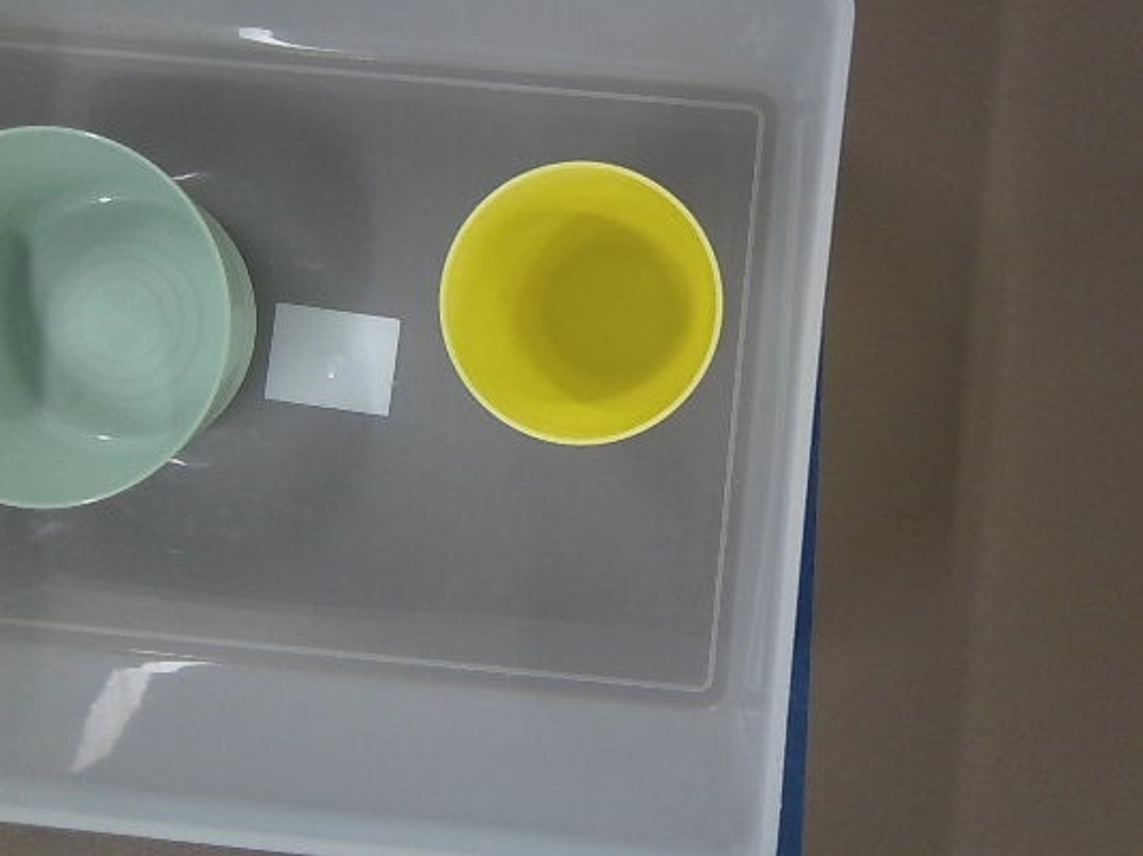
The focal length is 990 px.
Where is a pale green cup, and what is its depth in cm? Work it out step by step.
Position in the image: (88, 344)
Opposite edges: (127, 148), (127, 489)
Size in pixels = 489 - 148 = 341 px
Actual size ~ 11.0 cm
Distance from the camera = focal length * actual size / size in pixels = 990 * 11.0 / 341 = 31.9 cm
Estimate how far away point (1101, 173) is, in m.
0.35
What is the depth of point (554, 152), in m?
0.35
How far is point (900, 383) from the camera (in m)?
0.35
